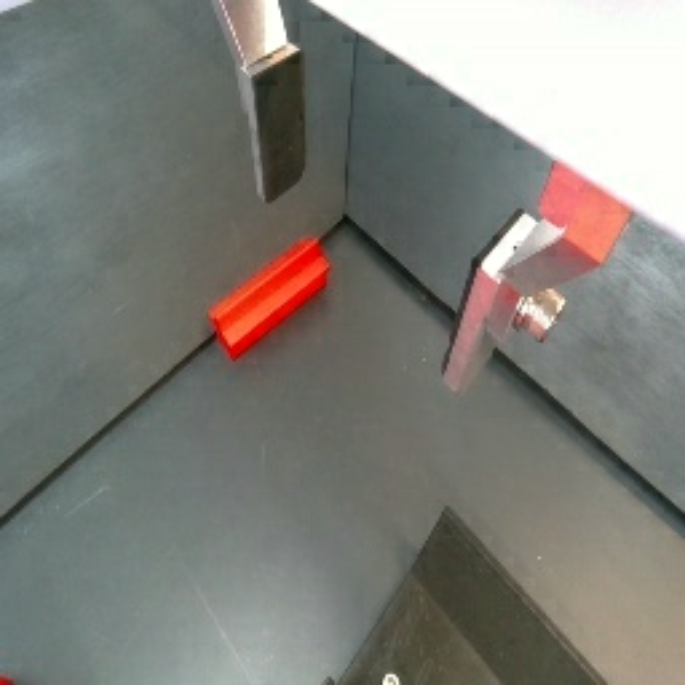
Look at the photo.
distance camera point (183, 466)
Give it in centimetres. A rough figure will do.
30 centimetres

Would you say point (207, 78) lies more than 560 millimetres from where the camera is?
no

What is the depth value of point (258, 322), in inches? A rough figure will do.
13 inches

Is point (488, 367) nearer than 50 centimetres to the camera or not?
yes

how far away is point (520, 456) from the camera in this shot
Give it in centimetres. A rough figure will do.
30 centimetres

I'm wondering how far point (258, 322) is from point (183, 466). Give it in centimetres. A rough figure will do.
10 centimetres

